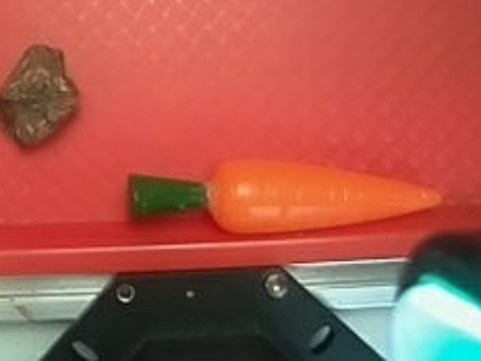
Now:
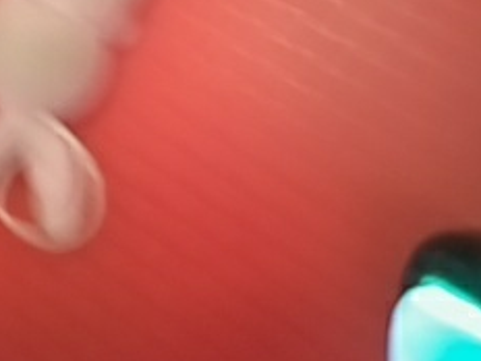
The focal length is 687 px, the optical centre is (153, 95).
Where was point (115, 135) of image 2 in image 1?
out of view
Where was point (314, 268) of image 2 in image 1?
out of view
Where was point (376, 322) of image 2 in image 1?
out of view
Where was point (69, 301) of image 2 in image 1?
out of view
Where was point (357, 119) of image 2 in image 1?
out of view
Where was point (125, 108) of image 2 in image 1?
out of view
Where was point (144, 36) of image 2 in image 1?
out of view
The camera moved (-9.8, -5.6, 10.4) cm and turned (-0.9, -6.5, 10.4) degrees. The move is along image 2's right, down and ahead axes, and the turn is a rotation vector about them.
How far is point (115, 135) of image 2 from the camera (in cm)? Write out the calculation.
Match in image 1: out of view, so can't triangulate
Estimated depth ≈ 19.0 cm
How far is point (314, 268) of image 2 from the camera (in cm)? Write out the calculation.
Match in image 1: out of view, so can't triangulate
Estimated depth ≈ 18.4 cm
